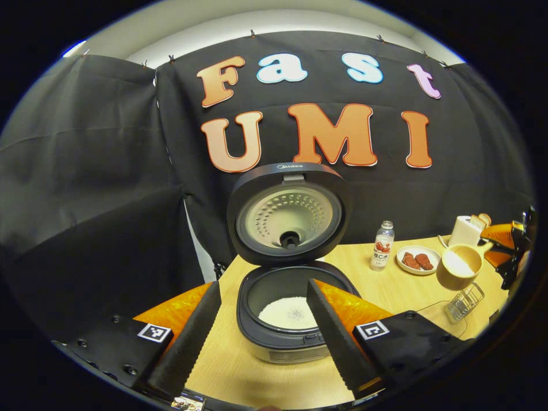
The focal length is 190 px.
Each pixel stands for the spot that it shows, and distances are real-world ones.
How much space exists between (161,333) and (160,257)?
2.962 ft

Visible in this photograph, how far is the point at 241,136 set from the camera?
0.774 meters

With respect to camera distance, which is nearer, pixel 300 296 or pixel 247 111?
pixel 300 296

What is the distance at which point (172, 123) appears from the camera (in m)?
0.814

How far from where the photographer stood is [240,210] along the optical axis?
313 mm

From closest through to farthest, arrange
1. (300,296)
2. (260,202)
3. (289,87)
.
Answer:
(260,202)
(300,296)
(289,87)

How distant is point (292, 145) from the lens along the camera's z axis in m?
0.730

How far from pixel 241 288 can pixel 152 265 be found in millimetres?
639

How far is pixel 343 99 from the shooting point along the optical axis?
1.965 ft

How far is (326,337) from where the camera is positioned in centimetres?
8.2

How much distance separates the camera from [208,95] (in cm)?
73.2

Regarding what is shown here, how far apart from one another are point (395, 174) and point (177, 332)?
851 mm

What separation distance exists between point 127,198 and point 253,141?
0.619 meters

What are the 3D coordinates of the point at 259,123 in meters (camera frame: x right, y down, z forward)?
(-0.059, -0.409, 0.728)

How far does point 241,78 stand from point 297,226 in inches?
32.22

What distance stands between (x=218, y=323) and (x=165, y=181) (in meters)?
0.789

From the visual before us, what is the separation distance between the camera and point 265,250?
0.386 meters

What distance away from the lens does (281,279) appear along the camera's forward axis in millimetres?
397

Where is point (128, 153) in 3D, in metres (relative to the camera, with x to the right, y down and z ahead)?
(-0.638, -0.273, 0.595)

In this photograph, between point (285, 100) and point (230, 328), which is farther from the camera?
point (285, 100)

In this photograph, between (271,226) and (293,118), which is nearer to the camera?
(271,226)

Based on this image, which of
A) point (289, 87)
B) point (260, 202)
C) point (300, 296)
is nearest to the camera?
point (260, 202)

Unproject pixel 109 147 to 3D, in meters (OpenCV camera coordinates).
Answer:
(-0.669, -0.284, 0.491)
